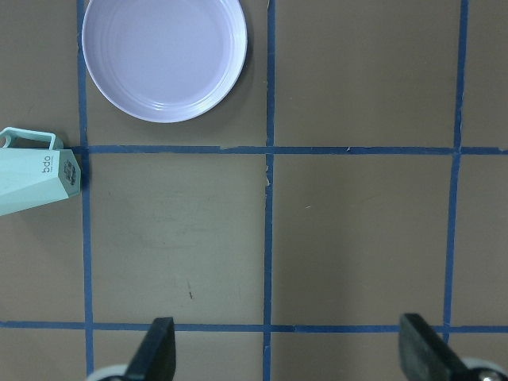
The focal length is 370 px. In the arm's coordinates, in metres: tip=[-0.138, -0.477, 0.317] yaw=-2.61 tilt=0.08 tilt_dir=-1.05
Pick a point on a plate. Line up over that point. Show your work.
Plate: pixel (164, 59)
Spot straight below the gripper: (267, 226)
Error right in the picture ≈ -0.126 m
Error up in the picture ≈ 0.217 m
Picture right, in the arm's axes = (cos(yaw), sin(yaw)) = (cos(-2.61), sin(-2.61)) = (-0.862, -0.507)
Picture up, in the arm's axes = (-sin(yaw), cos(yaw)) = (0.507, -0.862)
Move = error right · picture right + error up · picture up = -0.126 · (-0.862, -0.507) + 0.217 · (0.507, -0.862) = (0.219, -0.123) m
New position = tip + move = (-0.138, -0.477) + (0.219, -0.123) = (0.081, -0.600) m
Length of the move = √(0.219² + (-0.123)²) = 0.251 m
Lined up before moving (within 0.02 m)? 0.251 ≥ 0.02, so no
